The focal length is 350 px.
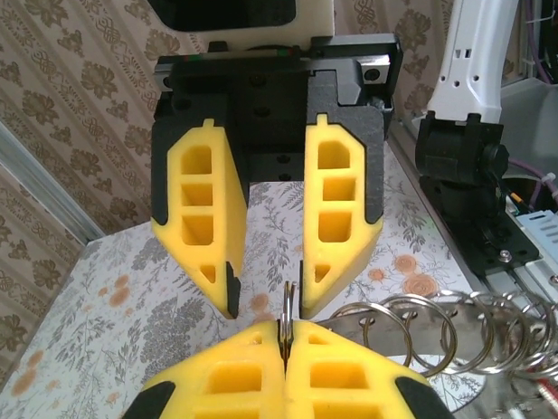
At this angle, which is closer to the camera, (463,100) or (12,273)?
(463,100)

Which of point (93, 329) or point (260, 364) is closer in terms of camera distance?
point (260, 364)

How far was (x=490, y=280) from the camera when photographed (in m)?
0.391

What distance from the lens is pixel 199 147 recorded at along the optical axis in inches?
4.82

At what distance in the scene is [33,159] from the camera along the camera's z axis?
2.448 ft

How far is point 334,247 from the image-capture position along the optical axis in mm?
111

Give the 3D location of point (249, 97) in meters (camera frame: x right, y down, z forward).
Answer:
(-0.012, -0.044, 0.137)

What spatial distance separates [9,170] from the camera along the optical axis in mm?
727

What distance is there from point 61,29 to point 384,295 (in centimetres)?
67.3

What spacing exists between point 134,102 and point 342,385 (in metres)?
0.720

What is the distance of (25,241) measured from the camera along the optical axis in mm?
716

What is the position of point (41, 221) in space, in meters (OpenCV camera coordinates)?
(-0.524, 0.026, 0.767)

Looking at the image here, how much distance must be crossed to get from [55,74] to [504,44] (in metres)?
0.709

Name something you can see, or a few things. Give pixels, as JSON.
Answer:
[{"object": "thin split ring", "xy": [288, 306]}]

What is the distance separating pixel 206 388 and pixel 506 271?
1.404 feet

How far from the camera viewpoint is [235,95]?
13.7 cm

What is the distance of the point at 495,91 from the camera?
0.359 meters

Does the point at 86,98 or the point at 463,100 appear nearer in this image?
the point at 463,100
